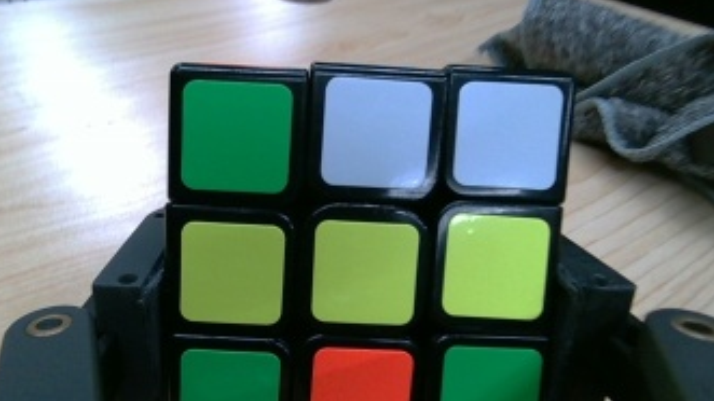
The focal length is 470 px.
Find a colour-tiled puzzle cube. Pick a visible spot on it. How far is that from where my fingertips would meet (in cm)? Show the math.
Where the fingertips would meet: pixel (330, 236), depth ~ 11.2 cm
Colour-tiled puzzle cube: pixel (363, 212), depth ~ 7.3 cm
Forward = object depth - fingertip depth = 7.3 - 11.2 = -3.9 cm
Right of the fingertips ~ 0.2 cm
Down from the fingertips ~ -0.4 cm
Distance = sqrt(forward**2 + right**2 + down**2) = sqrt((-3.9)**2 + 0.2**2 + (-0.4)**2) = 3.9 cm
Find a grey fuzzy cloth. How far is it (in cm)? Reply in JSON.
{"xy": [661, 78], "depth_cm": 22.1}
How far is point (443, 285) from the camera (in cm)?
7.4
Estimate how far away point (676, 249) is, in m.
0.184
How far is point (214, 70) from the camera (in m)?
0.070
